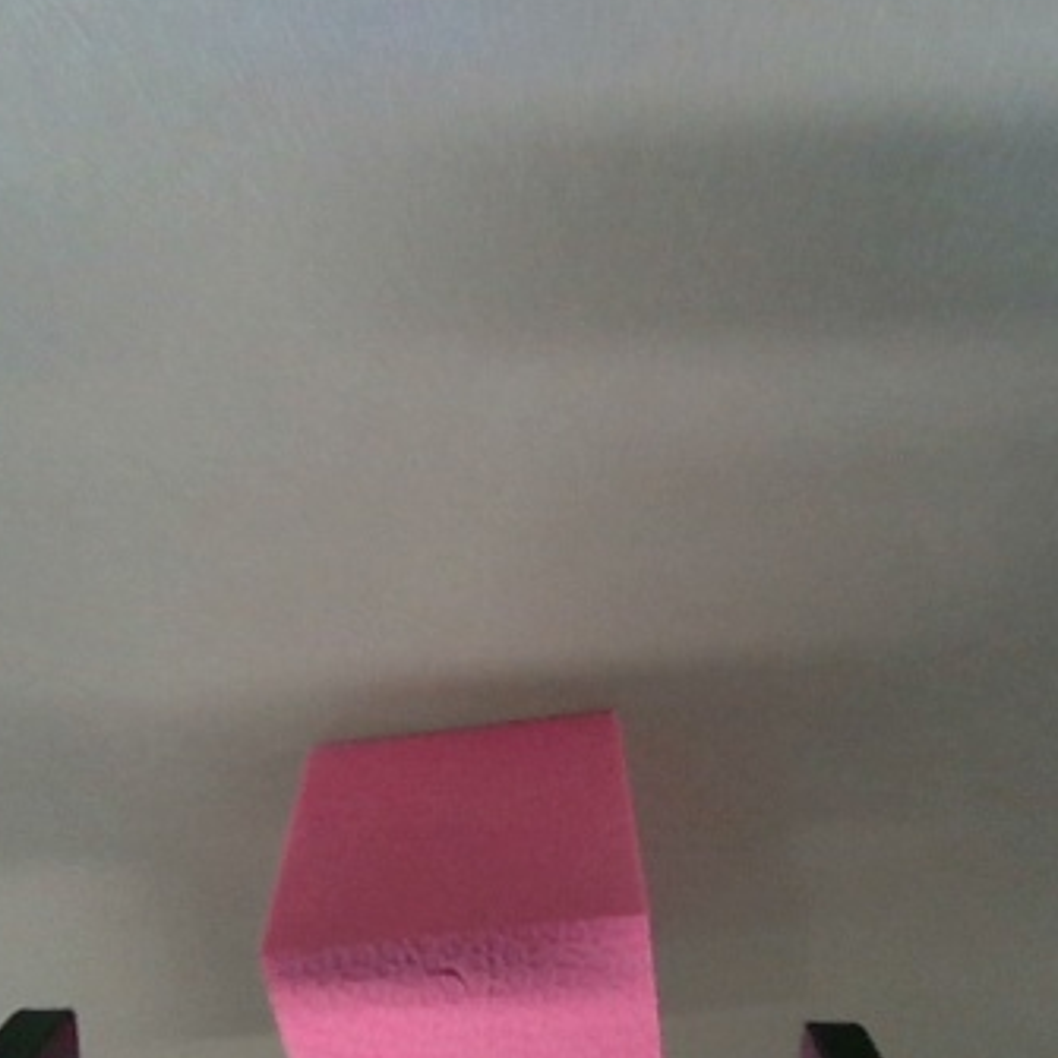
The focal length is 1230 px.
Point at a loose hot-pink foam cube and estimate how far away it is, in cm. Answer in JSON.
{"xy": [468, 958], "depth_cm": 18.3}
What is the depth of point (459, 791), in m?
0.215
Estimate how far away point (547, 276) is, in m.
0.197
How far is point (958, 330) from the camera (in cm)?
20.2
